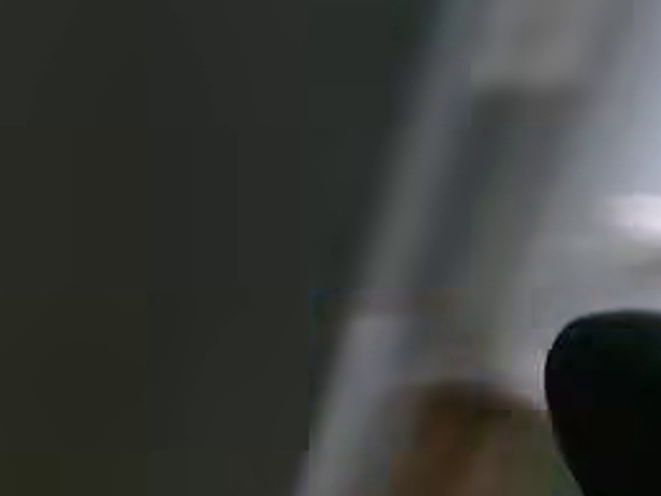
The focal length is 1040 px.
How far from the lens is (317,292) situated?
20.6cm

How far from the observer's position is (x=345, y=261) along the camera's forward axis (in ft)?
0.664

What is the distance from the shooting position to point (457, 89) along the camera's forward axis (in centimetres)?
18.8

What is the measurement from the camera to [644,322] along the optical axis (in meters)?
0.098

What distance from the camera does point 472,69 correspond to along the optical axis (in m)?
0.186
